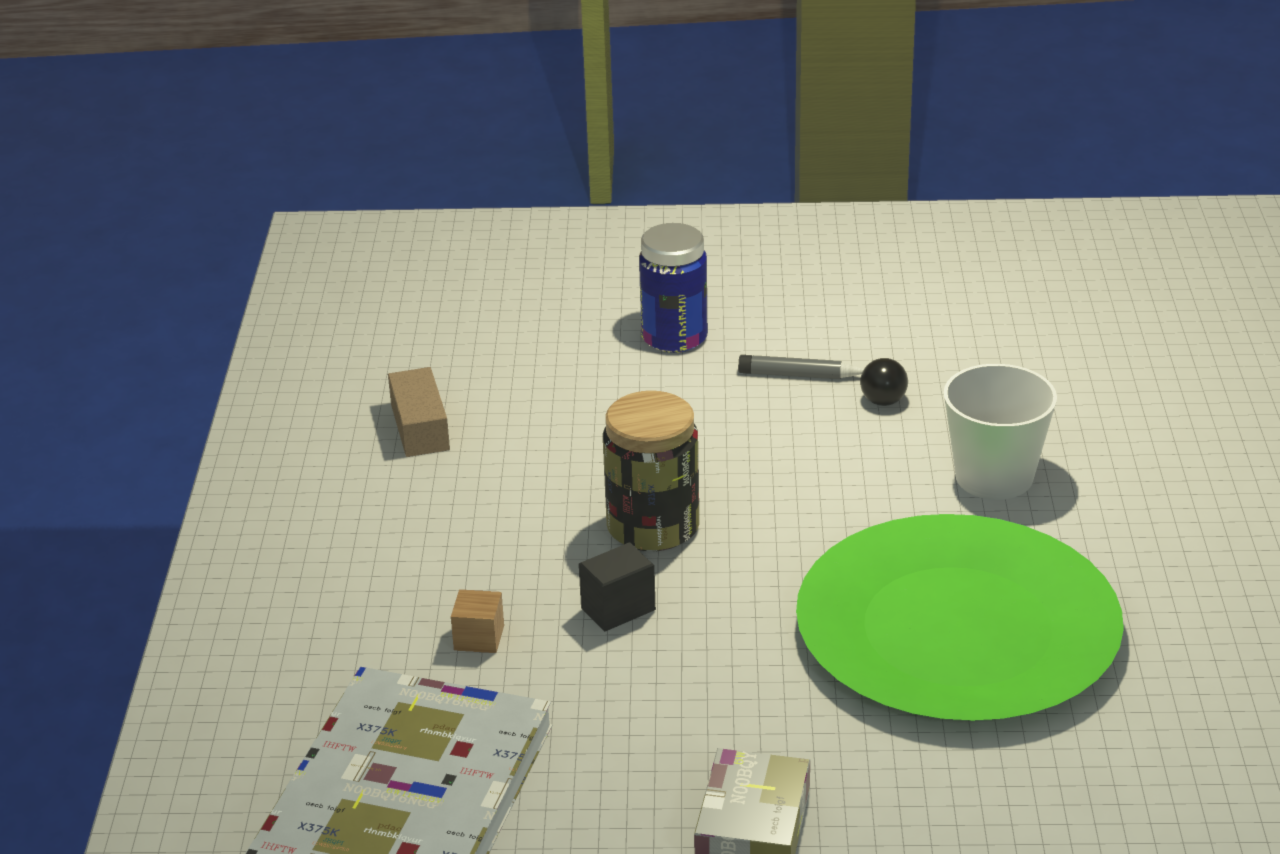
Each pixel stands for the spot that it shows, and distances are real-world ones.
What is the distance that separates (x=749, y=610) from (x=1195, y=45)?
249.9cm

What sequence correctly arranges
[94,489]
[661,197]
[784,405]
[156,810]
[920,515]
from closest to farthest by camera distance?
[156,810], [920,515], [784,405], [94,489], [661,197]

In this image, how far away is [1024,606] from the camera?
1792mm

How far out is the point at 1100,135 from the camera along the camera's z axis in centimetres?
374.4

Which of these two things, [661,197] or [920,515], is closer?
[920,515]

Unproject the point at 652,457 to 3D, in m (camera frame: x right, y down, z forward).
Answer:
(0.010, 0.024, 1.812)

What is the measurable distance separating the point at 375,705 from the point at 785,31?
261.0 centimetres

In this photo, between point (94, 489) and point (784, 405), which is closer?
point (784, 405)

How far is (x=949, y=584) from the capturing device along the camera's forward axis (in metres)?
1.817

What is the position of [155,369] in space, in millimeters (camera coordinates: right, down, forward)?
(-678, -81, 3252)

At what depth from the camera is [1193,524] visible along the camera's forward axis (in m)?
1.878

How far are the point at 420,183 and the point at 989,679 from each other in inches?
83.62

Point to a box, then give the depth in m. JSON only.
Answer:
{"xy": [753, 804], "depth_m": 1.588}

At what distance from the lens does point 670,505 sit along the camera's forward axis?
183.9cm

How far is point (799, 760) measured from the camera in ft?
5.323

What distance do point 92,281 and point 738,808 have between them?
6.962ft

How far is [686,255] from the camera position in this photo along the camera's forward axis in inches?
80.76

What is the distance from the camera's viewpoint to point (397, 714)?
1.681 m

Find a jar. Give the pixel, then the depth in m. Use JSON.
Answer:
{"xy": [673, 287], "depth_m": 2.064}
